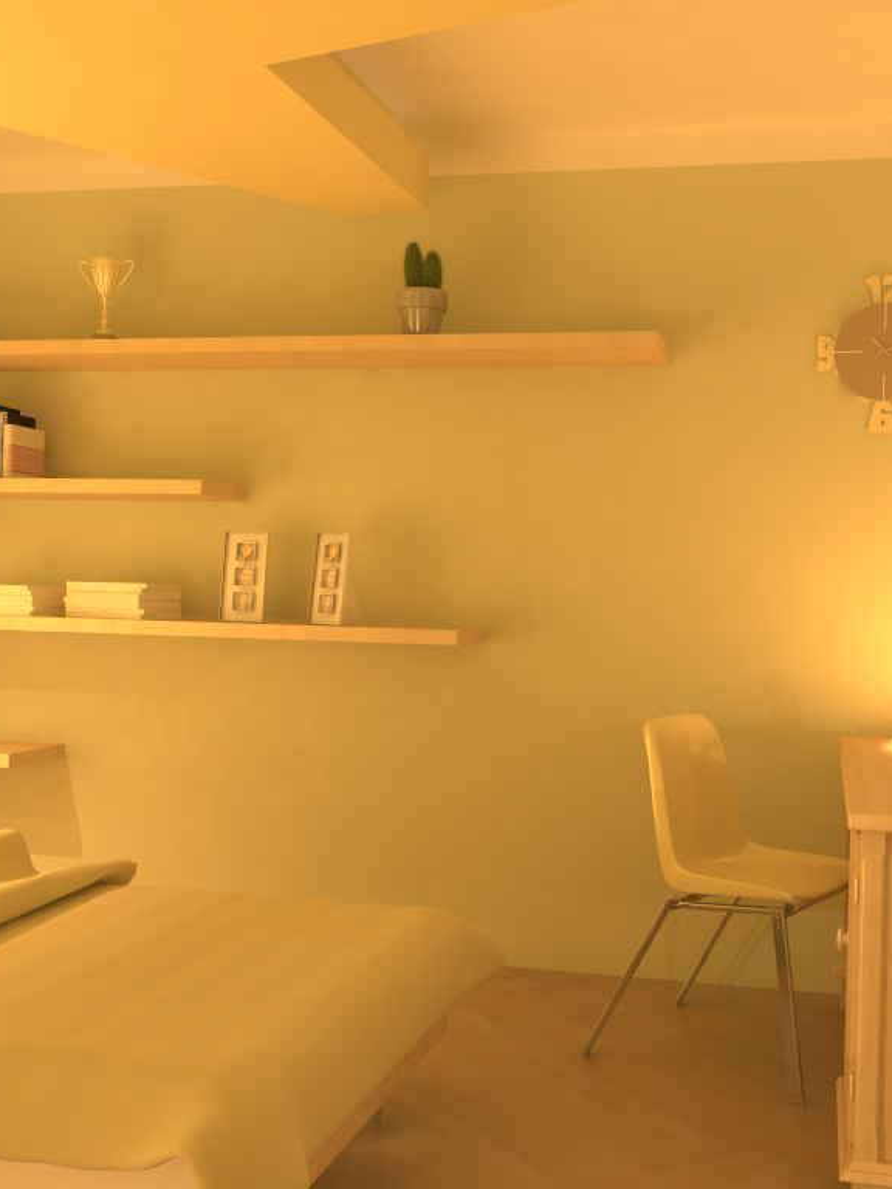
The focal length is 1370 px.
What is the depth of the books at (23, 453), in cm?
412.7
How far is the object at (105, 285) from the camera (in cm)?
410.4
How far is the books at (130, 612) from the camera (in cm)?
406.8
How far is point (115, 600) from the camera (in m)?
4.054
